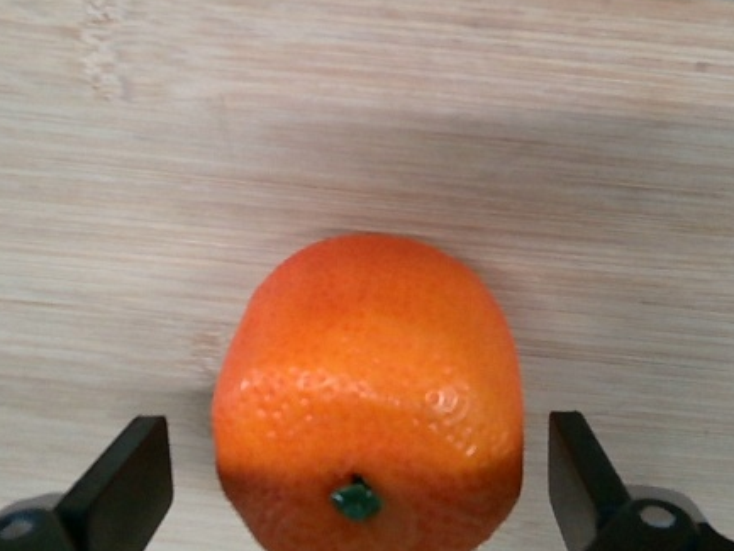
Query: In gripper terms, how much left/right and up/down until the tool tip points at the orange?
(1) right by 0.2 inches, up by 1.2 inches
(2) right by 0.2 inches, down by 1.2 inches
Result: (1)
Query: In gripper terms, how much left/right and up/down until the tool tip points at the wooden cutting board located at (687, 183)?
(1) right by 3.0 inches, up by 2.7 inches
(2) left by 3.0 inches, down by 2.7 inches
(3) left by 3.0 inches, up by 2.7 inches
(4) right by 3.0 inches, down by 2.7 inches
Result: (1)
